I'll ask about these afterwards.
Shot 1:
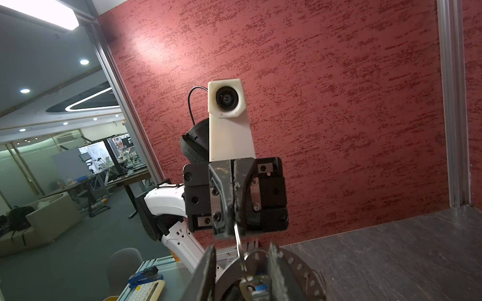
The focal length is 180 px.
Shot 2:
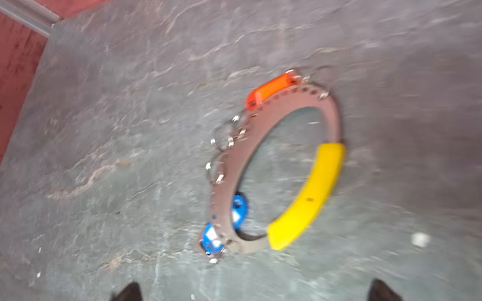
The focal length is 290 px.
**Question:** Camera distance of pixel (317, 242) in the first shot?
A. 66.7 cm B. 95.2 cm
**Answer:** A

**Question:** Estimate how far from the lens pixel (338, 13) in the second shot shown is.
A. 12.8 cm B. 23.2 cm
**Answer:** B

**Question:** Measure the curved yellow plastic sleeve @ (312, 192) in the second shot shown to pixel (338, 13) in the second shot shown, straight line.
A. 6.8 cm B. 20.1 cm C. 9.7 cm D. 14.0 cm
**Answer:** D

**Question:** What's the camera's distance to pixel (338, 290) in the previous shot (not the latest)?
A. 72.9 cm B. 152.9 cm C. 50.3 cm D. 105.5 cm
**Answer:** C

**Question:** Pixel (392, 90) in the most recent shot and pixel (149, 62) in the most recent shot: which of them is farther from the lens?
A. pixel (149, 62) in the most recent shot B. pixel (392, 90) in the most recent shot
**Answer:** A

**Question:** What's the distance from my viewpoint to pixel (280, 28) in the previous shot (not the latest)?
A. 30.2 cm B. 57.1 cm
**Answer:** B

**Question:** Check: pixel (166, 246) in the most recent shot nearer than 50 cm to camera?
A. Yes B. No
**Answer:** A

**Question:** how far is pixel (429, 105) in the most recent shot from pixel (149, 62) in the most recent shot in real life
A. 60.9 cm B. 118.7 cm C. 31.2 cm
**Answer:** C

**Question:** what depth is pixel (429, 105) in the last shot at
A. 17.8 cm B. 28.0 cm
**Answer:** A

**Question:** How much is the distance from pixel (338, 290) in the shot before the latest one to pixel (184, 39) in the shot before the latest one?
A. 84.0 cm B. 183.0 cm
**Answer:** A

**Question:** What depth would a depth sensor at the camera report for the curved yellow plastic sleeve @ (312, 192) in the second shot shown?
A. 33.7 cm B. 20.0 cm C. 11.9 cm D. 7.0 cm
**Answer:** B

